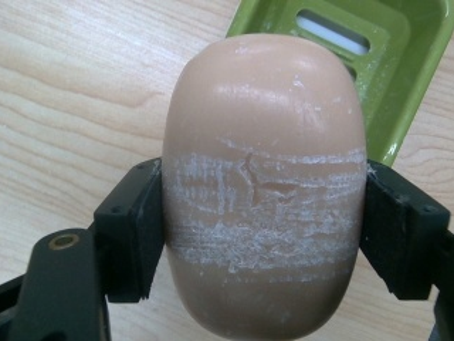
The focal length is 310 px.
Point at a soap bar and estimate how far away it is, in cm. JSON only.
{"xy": [263, 176], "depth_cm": 7.2}
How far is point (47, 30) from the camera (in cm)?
16.6
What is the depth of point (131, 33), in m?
0.167
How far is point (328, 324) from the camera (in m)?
0.176
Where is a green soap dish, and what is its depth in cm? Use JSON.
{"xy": [396, 64], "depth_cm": 15.5}
